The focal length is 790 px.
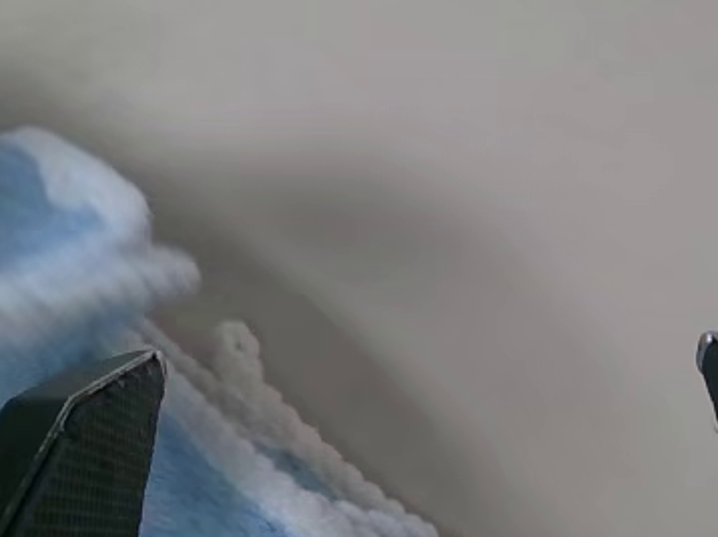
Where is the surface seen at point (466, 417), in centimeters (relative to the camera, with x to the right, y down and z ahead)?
(2.5, 3.5, 18.6)

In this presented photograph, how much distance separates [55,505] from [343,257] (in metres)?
0.17

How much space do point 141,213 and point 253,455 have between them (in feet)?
0.20

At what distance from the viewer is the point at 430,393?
0.629 feet

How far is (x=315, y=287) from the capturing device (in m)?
0.22

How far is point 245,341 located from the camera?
0.20m

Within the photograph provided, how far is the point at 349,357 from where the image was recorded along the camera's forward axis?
0.20m

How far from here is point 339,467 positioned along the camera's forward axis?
171 millimetres

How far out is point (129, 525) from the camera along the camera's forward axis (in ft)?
0.29

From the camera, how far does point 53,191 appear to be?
0.587 ft

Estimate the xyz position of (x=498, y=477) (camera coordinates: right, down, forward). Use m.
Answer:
(0.031, 0.046, 0.172)

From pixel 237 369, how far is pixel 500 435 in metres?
0.07

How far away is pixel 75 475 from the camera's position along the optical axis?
2.85 inches

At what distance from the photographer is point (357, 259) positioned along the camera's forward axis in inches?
9.03

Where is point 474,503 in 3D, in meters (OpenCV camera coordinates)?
(0.025, 0.051, 0.167)
